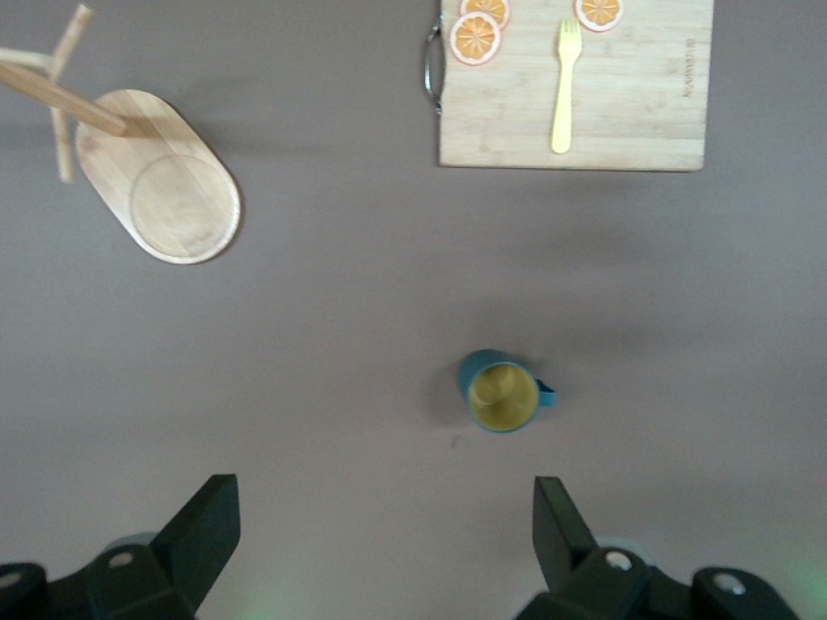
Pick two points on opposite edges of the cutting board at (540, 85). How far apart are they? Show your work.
Physical span ≈ 32.6 cm
Opposite edges: (443, 85), (707, 85)
Span in pixels = 707 - 443 = 264 px
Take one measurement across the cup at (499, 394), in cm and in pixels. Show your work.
Physical span ≈ 11.2 cm
Opposite edges: (461, 363), (531, 420)
Span in pixels = √((531 - 461)² + (420 - 363)²) = 90 px
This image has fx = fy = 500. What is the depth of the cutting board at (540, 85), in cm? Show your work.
Depth = focal length · physical span / span in pixels = 500 · 32.6 / 264 = 61.7 cm
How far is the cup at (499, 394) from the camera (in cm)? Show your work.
Depth = focal length · physical span / span in pixels = 500 · 11.2 / 90 = 62.2 cm
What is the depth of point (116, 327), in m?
0.615
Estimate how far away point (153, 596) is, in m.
0.089
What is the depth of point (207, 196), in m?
0.595
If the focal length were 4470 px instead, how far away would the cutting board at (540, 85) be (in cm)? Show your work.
Depth = focal length · physical span / span in pixels = 4470 · 32.6 / 264 = 552.0 cm
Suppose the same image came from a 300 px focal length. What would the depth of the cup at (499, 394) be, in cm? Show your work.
Depth = focal length · physical span / span in pixels = 300 · 11.2 / 90 = 37.3 cm
